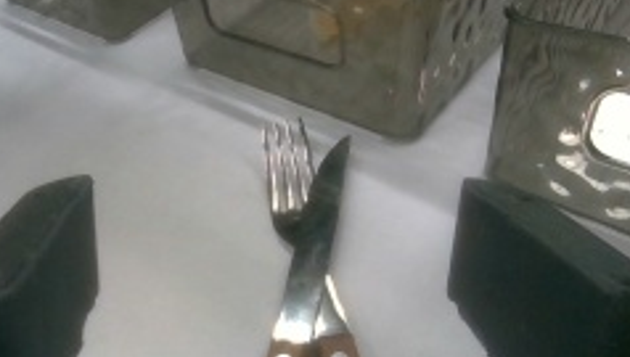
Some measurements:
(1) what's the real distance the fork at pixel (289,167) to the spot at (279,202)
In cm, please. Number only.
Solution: 2.3
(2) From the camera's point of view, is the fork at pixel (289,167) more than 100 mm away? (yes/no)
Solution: yes
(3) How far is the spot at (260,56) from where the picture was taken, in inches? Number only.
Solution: 11.5
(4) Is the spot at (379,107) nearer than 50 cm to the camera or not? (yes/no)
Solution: yes
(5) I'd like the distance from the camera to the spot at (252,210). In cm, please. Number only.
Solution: 24.9
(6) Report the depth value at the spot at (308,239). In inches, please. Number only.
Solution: 8.9
